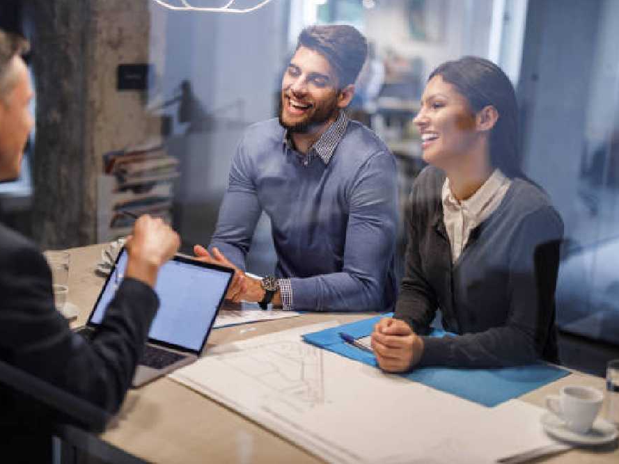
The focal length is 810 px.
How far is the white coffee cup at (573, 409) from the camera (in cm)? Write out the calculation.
Edge pixels: (549, 401), (603, 401)
Real size across the view ≈ 7.8 cm
Apparent size = 603 - 549 = 54 px
Distance = focal length × real size / apparent size = 810 × 7.8 / 54 = 117.0 cm
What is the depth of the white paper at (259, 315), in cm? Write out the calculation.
Edge pixels: (213, 325), (299, 313)
Real size across the view ≈ 18.5 cm
Apparent size = √((299 - 213)² + (325 - 313)²) = 87 px
Distance = focal length × real size / apparent size = 810 × 18.5 / 87 = 172.2 cm
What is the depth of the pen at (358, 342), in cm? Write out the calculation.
Edge pixels: (339, 335), (370, 344)
Real size across the view ≈ 6.2 cm
Apparent size = √((370 - 339)² + (344 - 335)²) = 32 px
Distance = focal length × real size / apparent size = 810 × 6.2 / 32 = 156.9 cm
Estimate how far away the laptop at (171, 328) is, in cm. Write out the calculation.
Edge pixels: (185, 255), (132, 386)
Real size across the view ≈ 26.5 cm
Apparent size = √((185 - 132)² + (386 - 255)²) = 141 px
Distance = focal length × real size / apparent size = 810 × 26.5 / 141 = 152.2 cm
